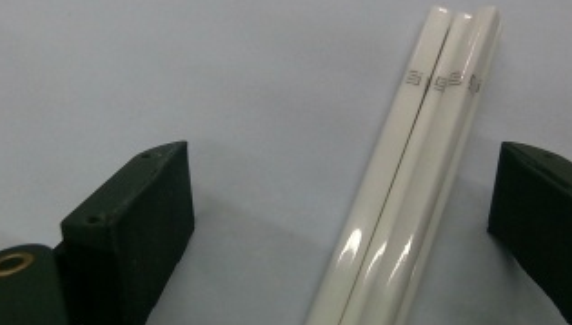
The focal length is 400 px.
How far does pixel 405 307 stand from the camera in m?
0.089

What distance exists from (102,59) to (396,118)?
9.5cm

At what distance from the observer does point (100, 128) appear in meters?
0.118

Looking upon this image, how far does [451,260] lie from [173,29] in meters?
0.111

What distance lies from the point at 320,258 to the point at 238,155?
0.119 feet

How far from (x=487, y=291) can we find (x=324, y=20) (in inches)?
3.75

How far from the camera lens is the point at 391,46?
0.414 feet

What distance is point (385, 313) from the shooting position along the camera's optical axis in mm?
87

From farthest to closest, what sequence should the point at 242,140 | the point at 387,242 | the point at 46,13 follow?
the point at 46,13 > the point at 242,140 > the point at 387,242

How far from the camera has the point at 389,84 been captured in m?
0.120

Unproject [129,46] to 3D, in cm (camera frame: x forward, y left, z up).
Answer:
(13.1, 5.1, 3.9)

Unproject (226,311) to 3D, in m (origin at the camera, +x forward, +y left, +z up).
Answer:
(0.096, 0.014, -0.035)

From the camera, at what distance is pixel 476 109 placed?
115 millimetres

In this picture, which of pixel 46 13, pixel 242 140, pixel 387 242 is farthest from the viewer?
pixel 46 13

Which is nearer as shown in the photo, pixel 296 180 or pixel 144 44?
pixel 296 180

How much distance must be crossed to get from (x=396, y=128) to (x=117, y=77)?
0.287 feet

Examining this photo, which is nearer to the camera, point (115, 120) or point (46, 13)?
point (115, 120)

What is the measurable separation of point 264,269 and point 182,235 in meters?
0.022

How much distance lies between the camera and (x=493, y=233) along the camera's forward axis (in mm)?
98

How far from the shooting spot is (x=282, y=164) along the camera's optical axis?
11.1 centimetres

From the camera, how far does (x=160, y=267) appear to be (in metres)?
0.076

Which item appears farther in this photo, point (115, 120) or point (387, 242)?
point (115, 120)

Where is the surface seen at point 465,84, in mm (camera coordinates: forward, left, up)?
(103, -49, 21)
